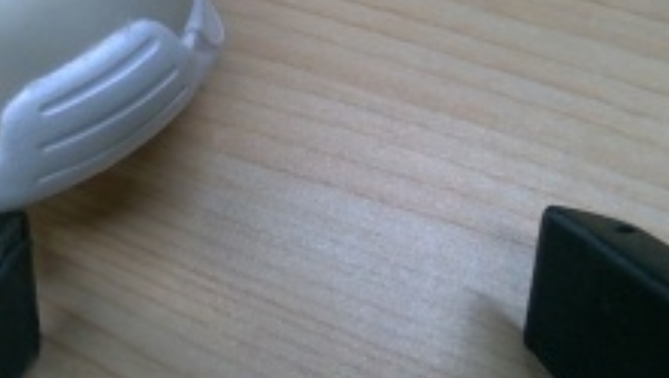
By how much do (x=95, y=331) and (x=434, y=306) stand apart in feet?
0.178

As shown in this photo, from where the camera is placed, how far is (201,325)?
0.102 m

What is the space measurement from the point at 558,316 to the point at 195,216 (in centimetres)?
5.8

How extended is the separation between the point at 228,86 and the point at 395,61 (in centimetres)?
3.4

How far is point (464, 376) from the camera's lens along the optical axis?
105 mm

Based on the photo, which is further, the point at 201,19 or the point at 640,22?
the point at 640,22

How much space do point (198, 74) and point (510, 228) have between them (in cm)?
6.2

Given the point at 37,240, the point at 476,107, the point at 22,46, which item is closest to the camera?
the point at 22,46

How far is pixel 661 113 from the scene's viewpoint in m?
0.136

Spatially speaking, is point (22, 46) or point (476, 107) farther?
point (476, 107)

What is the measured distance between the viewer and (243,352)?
0.101 metres

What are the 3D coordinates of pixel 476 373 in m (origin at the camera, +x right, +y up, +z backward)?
(0.021, -0.028, -0.105)

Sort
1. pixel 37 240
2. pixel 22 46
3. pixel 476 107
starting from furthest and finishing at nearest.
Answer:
1. pixel 476 107
2. pixel 37 240
3. pixel 22 46

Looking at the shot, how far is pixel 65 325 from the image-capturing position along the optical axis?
0.098 metres

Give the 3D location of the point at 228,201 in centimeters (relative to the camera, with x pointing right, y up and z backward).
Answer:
(-1.9, -0.2, -11.4)

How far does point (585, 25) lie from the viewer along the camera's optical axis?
146 millimetres

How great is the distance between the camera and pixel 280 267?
109 millimetres

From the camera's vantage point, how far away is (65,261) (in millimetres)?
103

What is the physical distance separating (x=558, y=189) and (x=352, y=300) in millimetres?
44

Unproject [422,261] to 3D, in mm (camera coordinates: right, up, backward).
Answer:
(14, -12, -113)

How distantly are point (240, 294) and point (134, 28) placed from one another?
0.046 m

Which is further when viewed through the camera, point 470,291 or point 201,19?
point 470,291

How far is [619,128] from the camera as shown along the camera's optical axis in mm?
133
